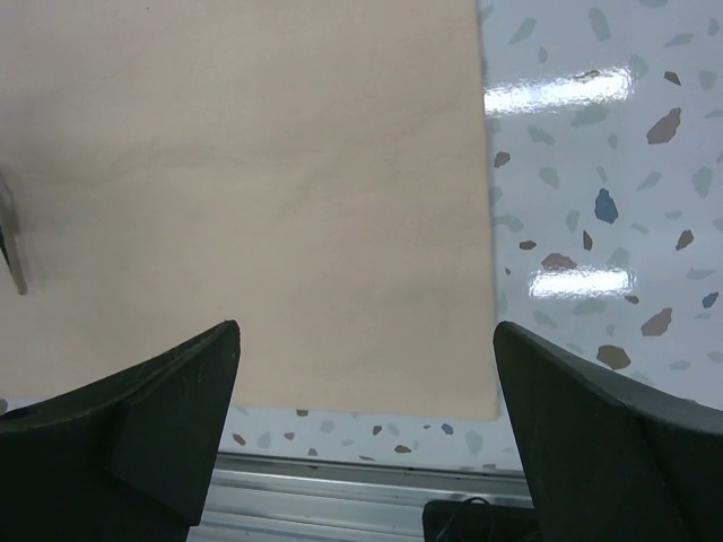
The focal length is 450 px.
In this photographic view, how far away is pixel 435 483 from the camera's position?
1.152 feet

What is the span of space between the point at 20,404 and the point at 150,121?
0.341 m

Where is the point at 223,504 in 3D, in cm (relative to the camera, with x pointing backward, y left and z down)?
(-41.5, 13.9, 21.3)

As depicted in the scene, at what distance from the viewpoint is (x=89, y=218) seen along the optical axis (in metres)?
0.376

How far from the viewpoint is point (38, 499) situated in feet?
0.201

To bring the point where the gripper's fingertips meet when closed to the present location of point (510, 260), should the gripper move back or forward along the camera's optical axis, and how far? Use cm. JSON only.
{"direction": "forward", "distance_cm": 14.6}

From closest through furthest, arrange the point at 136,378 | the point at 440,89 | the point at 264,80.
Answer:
the point at 136,378, the point at 440,89, the point at 264,80

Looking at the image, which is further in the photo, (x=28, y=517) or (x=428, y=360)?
(x=428, y=360)

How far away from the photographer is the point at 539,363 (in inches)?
4.34

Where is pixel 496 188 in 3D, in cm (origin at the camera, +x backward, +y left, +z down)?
(-28.7, -8.1, -5.8)

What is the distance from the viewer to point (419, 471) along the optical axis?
0.353m

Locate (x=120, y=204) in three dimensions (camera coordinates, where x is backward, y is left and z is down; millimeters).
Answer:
(-364, 207, -60)

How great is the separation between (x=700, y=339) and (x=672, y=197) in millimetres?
92

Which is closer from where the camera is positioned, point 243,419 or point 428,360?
point 428,360

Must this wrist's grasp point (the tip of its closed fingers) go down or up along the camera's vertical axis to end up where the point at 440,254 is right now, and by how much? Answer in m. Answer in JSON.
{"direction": "up", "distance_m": 0.034}

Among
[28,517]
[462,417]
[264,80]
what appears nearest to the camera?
[28,517]

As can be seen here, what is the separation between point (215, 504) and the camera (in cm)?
41.8

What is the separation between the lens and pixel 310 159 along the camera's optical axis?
312 mm

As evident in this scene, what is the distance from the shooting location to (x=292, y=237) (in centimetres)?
33.0

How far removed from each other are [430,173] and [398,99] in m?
0.052

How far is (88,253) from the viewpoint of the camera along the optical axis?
1.265 ft

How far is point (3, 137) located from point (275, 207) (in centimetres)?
26.4

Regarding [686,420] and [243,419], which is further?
[243,419]

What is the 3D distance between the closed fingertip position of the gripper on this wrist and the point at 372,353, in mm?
190

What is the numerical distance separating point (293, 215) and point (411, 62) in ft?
0.429

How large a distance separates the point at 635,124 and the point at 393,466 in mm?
296

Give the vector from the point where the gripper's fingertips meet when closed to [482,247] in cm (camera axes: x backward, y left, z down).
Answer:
(-14.7, -7.6, -3.8)
